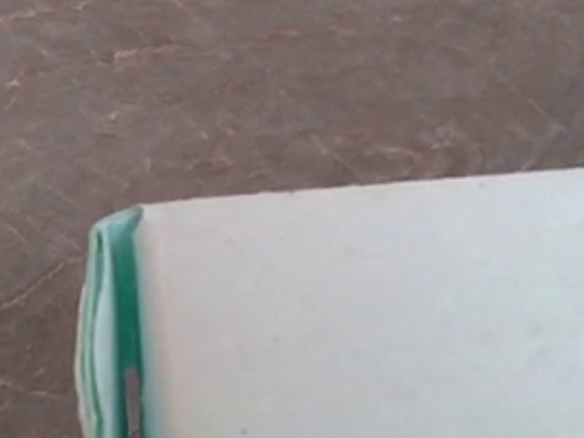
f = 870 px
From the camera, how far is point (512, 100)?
The camera is 441 mm from point (512, 100).
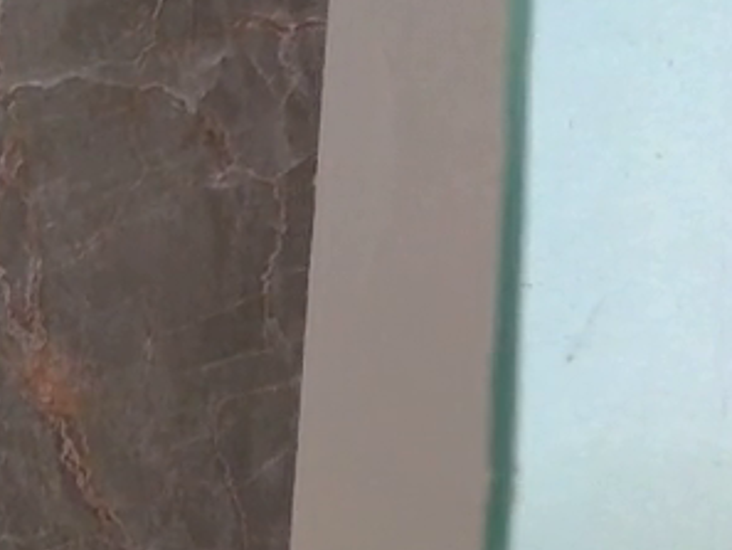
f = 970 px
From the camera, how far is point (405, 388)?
The camera is 75 mm from point (405, 388).
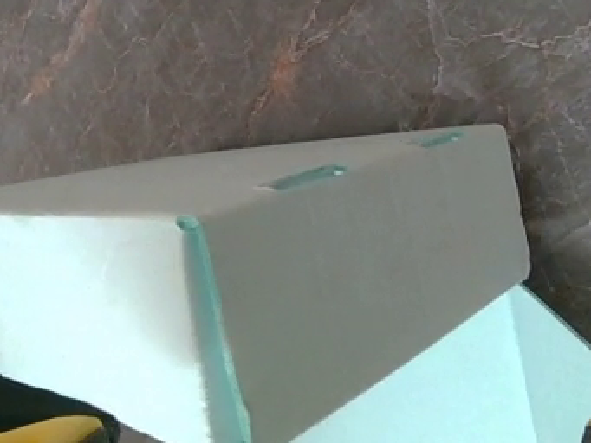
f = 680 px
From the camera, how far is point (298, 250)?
The camera is 114 mm from point (298, 250).
